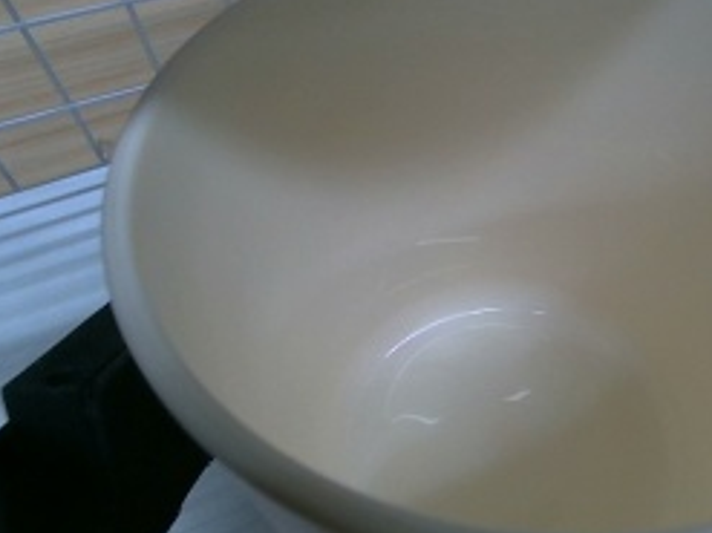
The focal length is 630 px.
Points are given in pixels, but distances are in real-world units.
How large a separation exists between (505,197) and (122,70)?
19.5 centimetres

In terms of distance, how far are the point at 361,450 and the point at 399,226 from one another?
39 millimetres

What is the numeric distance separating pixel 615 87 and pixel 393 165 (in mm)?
37

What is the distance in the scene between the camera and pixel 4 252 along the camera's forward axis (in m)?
0.18

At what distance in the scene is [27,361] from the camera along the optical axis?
163 millimetres

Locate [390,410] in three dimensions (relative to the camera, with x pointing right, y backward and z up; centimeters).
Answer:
(0.6, -11.1, -2.5)

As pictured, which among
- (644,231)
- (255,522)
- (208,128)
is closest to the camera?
(208,128)

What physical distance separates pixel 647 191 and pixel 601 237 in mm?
13

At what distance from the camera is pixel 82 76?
255 mm

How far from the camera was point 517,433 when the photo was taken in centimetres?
10.4

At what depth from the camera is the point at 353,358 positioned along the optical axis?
0.11 meters

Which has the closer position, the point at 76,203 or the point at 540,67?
the point at 540,67

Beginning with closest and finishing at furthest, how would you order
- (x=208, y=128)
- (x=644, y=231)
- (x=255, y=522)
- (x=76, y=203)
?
1. (x=208, y=128)
2. (x=644, y=231)
3. (x=255, y=522)
4. (x=76, y=203)

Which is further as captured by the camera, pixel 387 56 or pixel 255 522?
pixel 255 522

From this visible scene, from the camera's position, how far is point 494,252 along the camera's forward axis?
11.8 cm

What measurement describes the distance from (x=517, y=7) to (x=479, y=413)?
6.7 cm

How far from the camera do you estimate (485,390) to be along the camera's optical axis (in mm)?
111

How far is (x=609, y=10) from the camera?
87 millimetres

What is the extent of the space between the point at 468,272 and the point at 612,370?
0.106 ft

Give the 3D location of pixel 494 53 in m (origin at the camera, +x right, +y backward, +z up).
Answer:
(0.021, -0.094, 0.033)

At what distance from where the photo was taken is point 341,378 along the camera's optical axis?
11.1 cm

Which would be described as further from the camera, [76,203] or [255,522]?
[76,203]

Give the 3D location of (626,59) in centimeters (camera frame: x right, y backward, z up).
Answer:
(4.1, -9.0, 3.2)
